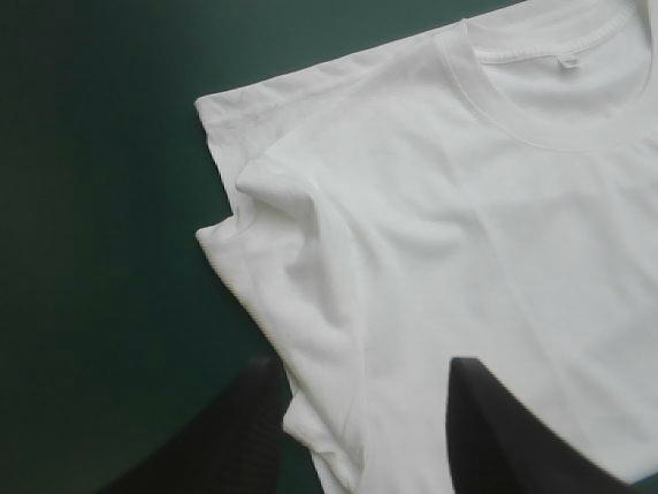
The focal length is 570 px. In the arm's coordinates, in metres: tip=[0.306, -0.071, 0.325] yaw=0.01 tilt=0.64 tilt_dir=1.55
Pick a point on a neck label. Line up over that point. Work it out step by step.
Neck label: pixel (564, 65)
Where the gripper would land: (360, 404)
Gap right in the picture ≈ 0.151 m
Gap up in the picture ≈ 0.232 m
Picture right, in the arm's axes = (cos(yaw), sin(yaw)) = (cos(0.01), sin(0.01)) = (1.000, 0.010)
Picture up, in the arm's axes = (-sin(yaw), cos(yaw)) = (-0.010, 1.000)
Move = gap right × picture right + gap up × picture up = 0.151 × (1.000, 0.010) + 0.232 × (-0.010, 1.000) = (0.149, 0.234) m
Goal = tip + move = (0.306, -0.071) + (0.149, 0.234) = (0.455, 0.163) m
Distance to move = √(0.149² + 0.234²) = 0.277 m
Lined up to begin with (within 0.02 m)? 0.277 ≥ 0.02, so no
